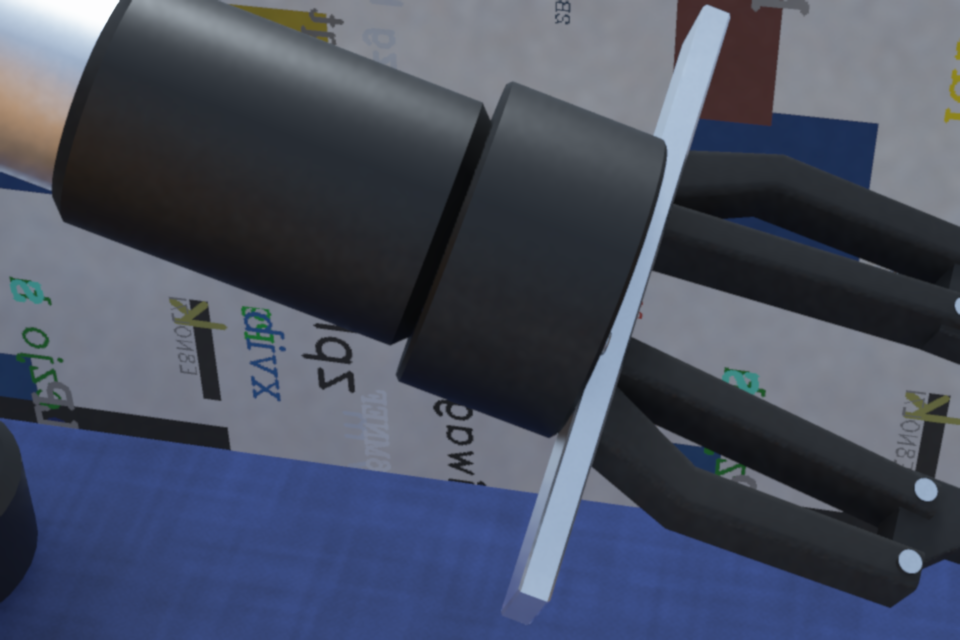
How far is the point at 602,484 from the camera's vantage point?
86.8 cm

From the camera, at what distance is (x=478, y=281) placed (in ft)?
1.131

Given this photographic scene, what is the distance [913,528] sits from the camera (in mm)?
362

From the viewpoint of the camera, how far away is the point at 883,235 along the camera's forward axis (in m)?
0.388

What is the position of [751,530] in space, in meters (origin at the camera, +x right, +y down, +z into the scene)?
(0.050, 0.039, 0.354)

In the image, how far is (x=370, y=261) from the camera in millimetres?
351

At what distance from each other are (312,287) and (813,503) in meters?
0.529

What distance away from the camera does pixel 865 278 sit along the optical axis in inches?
14.94

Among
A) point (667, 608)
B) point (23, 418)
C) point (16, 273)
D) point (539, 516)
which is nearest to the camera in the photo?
point (539, 516)

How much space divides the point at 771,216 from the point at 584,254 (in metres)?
0.065

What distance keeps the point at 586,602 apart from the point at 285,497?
95 mm

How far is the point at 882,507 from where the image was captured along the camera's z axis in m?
0.367

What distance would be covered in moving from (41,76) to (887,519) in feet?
0.586

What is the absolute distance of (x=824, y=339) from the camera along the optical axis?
788mm

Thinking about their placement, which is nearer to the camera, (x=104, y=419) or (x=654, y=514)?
(x=654, y=514)

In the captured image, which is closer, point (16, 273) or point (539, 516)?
point (539, 516)

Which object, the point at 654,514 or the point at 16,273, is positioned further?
the point at 16,273

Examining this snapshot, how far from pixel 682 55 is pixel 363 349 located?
1.498ft

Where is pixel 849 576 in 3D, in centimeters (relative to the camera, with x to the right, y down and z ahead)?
(6.9, 4.8, 35.9)

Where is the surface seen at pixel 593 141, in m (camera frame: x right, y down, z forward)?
(0.021, -0.033, 0.356)

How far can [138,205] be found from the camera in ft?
1.158

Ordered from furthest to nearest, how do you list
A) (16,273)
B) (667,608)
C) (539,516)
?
(16,273) > (667,608) > (539,516)

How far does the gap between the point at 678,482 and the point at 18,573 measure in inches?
9.45
